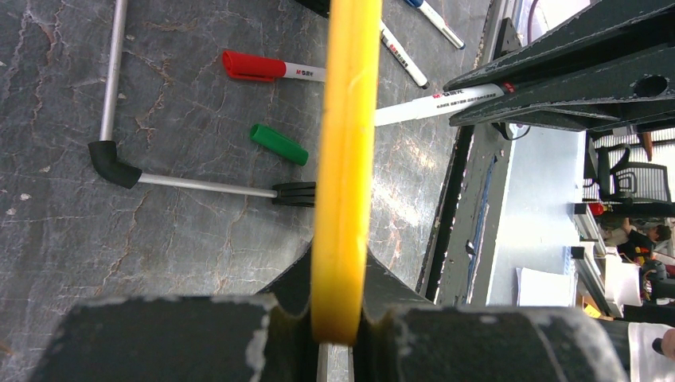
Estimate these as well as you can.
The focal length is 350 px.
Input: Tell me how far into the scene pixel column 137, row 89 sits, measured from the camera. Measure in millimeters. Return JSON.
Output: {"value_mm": 175}
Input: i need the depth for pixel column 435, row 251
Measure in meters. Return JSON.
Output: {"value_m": 0.376}
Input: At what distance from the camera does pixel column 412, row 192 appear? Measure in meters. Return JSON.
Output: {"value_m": 0.345}
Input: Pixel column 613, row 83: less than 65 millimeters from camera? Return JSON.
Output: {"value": false}
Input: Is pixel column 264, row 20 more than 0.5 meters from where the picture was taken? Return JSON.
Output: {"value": false}
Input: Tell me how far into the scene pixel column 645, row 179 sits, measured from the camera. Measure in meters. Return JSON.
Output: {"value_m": 3.629}
